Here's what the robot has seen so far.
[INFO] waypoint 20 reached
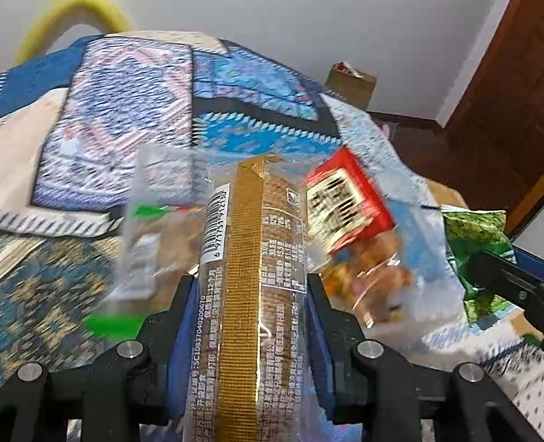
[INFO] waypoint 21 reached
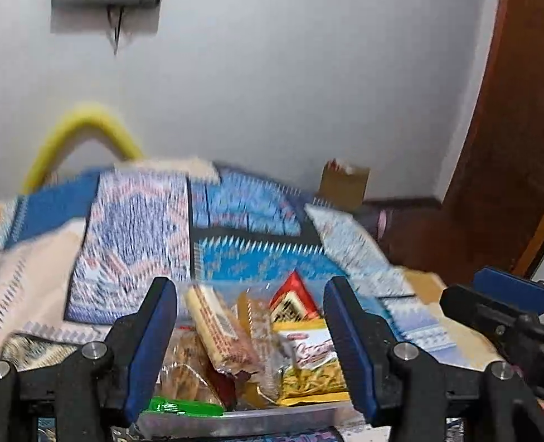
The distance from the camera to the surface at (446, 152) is 2.034 metres.
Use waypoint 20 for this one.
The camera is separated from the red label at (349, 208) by 0.270 metres.
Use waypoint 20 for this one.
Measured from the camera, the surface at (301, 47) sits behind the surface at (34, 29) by 0.492 metres.
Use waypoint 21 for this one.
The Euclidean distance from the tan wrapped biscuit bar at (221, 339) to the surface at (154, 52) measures 1.179 metres.
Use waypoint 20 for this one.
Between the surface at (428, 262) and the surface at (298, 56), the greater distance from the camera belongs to the surface at (298, 56).
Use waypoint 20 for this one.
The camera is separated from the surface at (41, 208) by 0.274 metres.
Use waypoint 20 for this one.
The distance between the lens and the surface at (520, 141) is 1.520 metres.
